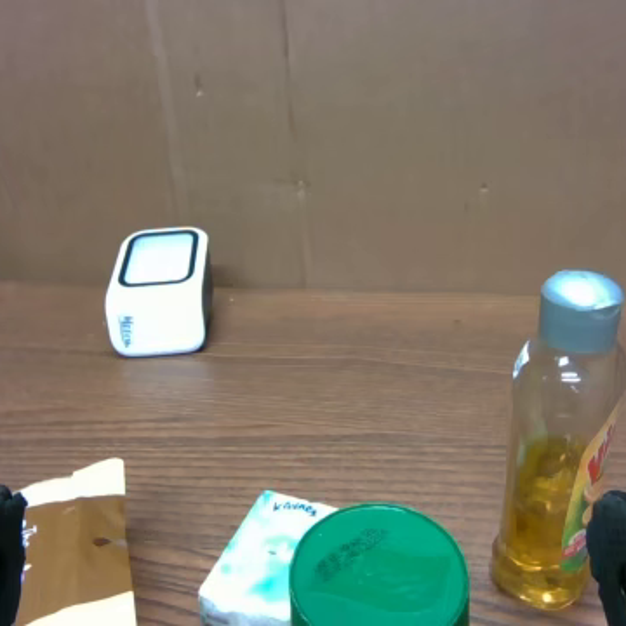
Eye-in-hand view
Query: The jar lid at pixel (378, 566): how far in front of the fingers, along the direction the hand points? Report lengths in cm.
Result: about 7.8 cm
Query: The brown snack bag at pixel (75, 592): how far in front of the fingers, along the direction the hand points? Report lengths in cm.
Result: about 8.5 cm
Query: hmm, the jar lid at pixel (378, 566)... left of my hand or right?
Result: right
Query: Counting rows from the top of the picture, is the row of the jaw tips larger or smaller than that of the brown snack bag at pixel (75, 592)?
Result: smaller
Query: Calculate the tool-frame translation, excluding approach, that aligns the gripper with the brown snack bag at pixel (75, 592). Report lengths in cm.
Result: 9.9 cm to the left and 12.6 cm down
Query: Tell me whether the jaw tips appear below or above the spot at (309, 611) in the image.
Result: above
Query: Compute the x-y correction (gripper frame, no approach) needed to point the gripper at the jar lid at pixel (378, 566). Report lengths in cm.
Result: 2.1 cm to the right and 10.1 cm down
